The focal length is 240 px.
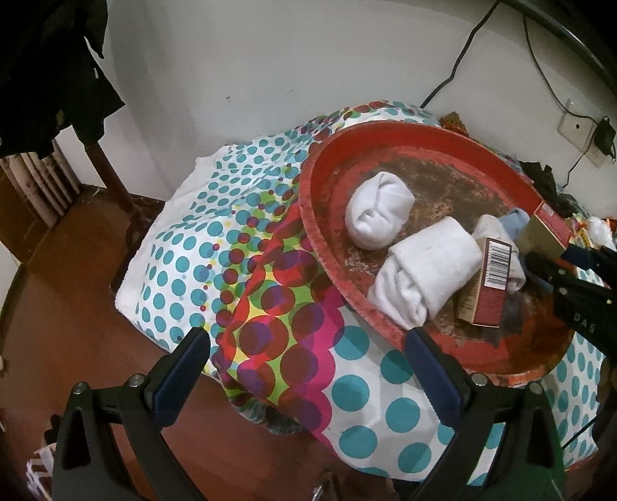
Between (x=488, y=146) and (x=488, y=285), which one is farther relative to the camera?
(x=488, y=146)

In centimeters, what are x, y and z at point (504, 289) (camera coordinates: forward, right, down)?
(12.2, 13.6, 1.9)

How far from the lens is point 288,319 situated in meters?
0.163

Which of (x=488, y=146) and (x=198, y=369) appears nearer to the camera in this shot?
(x=198, y=369)

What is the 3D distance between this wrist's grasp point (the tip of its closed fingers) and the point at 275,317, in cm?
4.0

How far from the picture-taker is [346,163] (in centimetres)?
25.5

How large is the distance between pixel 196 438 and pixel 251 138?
101.0cm

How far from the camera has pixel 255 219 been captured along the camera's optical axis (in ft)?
1.151

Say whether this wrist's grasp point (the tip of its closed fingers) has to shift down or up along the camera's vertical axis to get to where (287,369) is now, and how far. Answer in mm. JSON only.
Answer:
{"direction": "down", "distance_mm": 35}

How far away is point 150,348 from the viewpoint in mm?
773

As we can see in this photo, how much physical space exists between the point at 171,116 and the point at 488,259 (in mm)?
824

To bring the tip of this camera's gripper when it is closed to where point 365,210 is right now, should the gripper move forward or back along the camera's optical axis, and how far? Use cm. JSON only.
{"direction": "forward", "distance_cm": 2.8}

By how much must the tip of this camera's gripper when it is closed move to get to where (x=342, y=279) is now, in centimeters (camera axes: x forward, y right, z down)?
(0.3, 2.0, -2.5)

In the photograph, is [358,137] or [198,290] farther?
[198,290]

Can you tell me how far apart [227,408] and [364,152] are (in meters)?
0.863

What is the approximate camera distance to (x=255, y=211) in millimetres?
354

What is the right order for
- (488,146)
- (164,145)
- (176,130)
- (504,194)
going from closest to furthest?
(504,194), (488,146), (176,130), (164,145)

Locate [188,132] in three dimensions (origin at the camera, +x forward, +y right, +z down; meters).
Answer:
(0.590, -0.369, -0.402)

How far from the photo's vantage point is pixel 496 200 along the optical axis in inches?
9.11

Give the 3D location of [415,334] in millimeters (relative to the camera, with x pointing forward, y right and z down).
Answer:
(94, 48, 32)

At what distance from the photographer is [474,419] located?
0.044m

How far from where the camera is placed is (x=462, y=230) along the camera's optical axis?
0.124m

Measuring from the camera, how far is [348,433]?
0.118 m

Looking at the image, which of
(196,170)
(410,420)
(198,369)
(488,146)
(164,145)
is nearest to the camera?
(198,369)

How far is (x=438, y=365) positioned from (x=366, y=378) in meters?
0.075

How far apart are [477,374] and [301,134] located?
0.507 metres

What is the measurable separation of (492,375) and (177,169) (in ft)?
3.260
